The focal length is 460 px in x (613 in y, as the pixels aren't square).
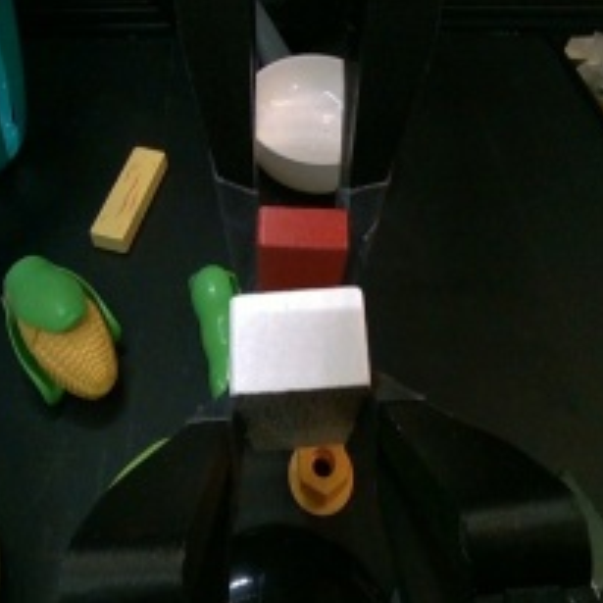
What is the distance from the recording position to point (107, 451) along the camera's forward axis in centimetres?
24.3

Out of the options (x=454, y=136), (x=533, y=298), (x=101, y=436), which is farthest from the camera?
(x=454, y=136)

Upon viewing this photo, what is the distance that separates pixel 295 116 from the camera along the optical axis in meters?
0.393

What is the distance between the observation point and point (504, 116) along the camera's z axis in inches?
16.57

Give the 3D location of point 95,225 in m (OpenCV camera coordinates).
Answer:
(-0.139, -0.039, 0.309)

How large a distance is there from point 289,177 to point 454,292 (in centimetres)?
13.1

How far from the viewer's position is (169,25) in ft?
1.513

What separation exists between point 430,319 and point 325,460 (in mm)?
108

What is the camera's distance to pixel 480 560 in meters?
0.070

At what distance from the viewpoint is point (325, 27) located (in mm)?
476

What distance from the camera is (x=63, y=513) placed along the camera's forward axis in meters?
0.225

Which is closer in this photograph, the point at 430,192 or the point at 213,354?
the point at 213,354

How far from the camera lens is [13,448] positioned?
24.0cm

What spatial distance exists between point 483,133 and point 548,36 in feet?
0.585

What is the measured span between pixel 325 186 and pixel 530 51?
28.9 cm

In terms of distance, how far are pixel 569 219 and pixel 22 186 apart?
0.414 metres

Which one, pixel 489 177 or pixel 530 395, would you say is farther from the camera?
pixel 489 177

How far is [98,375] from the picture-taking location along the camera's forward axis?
0.239m

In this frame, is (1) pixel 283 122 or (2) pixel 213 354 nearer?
(2) pixel 213 354

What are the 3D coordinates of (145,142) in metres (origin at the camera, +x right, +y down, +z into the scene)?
(-0.125, -0.096, 0.371)

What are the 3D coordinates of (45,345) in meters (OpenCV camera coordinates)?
(-0.134, 0.017, 0.236)

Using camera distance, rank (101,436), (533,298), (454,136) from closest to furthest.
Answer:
1. (101,436)
2. (533,298)
3. (454,136)
